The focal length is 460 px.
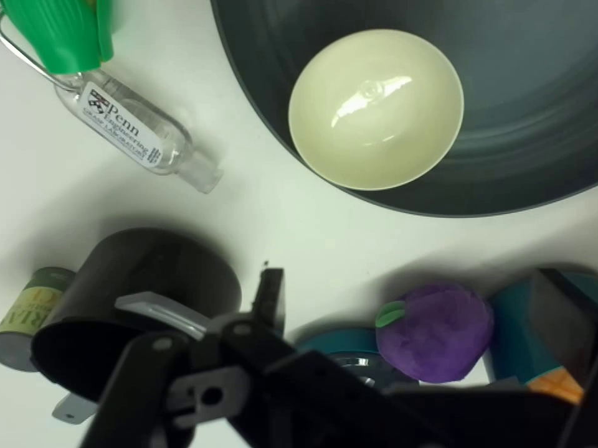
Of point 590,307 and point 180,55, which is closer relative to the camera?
point 590,307

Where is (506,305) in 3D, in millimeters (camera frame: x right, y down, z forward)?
(158, 62, 341)

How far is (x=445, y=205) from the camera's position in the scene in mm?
265

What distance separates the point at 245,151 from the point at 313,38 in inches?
3.19

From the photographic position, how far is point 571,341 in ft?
0.428

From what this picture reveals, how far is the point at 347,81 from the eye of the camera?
0.227 meters

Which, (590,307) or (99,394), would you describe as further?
(99,394)

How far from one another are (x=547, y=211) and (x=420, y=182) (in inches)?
4.17

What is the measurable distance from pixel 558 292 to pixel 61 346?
0.295 meters

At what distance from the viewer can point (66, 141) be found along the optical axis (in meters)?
0.289

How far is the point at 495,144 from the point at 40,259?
13.11 inches

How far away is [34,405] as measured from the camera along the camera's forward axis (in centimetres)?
49.8

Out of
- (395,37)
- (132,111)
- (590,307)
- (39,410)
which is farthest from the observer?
(39,410)

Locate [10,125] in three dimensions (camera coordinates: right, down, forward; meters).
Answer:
(-0.174, -0.060, 0.283)

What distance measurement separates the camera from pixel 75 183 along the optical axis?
0.309 m

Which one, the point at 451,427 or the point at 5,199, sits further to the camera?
the point at 5,199

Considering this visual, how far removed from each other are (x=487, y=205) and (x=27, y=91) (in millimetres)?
274

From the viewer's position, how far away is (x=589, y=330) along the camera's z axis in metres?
0.122

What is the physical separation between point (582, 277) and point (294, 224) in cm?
21.6

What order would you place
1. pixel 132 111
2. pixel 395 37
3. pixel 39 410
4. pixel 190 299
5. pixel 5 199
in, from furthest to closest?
1. pixel 39 410
2. pixel 5 199
3. pixel 190 299
4. pixel 132 111
5. pixel 395 37

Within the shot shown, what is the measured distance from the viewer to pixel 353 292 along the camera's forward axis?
364 mm

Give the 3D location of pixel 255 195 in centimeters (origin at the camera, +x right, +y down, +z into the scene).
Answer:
(-2.9, -1.9, 30.6)

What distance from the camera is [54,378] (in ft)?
0.999
